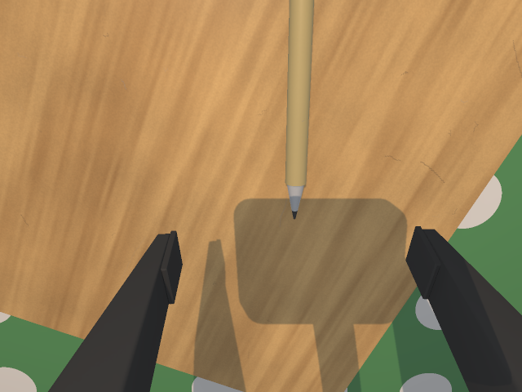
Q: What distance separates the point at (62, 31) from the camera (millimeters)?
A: 140 mm.
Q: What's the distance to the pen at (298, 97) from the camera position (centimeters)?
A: 13.9 cm.
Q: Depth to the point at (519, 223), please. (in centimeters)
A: 16.7 cm.
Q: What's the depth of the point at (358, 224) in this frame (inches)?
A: 6.6 in.
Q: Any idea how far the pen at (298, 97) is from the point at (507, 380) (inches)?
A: 4.1 in.
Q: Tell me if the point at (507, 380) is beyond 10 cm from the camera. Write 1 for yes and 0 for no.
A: 0
